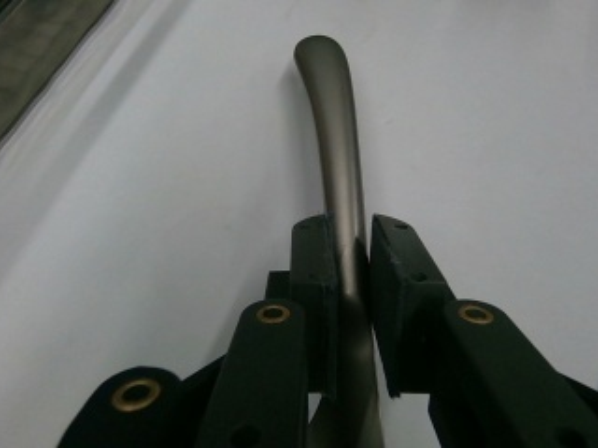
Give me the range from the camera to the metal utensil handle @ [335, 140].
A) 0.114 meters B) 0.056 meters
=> A
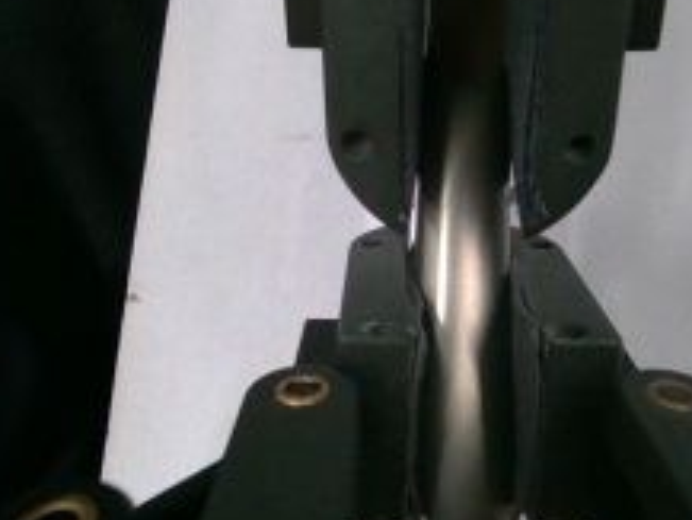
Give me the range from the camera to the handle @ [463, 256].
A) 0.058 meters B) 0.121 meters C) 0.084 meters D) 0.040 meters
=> C
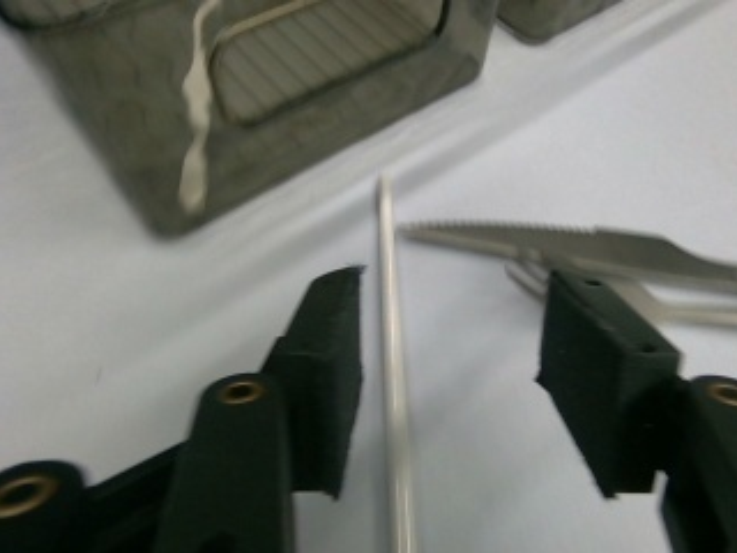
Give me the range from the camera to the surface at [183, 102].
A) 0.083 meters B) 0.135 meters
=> B
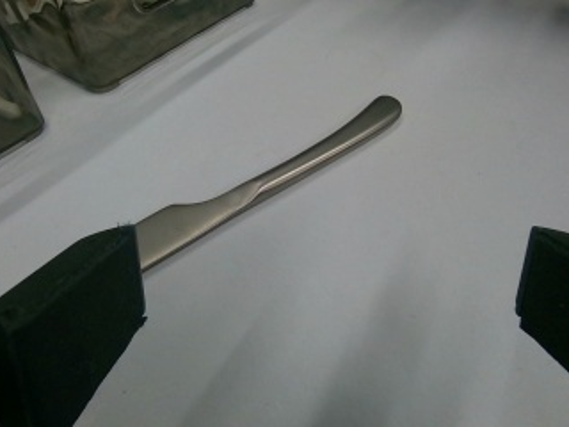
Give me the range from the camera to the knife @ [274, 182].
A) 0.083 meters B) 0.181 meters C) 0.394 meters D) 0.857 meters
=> B
